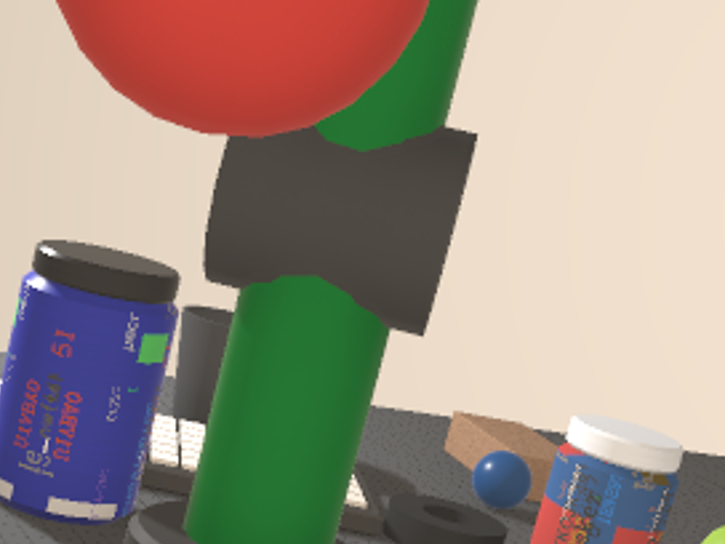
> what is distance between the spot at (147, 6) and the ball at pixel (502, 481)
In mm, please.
Roughly 787 millimetres in a straight line.
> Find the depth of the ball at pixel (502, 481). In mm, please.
The depth is 1039 millimetres.
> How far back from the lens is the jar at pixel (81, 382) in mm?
Somewhere near 772 millimetres.
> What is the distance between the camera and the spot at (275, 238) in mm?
Close to 663 millimetres.
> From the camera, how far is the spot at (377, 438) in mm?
The spot at (377, 438) sits about 1187 millimetres away.
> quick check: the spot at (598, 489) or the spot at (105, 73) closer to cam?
Should be the spot at (105, 73).
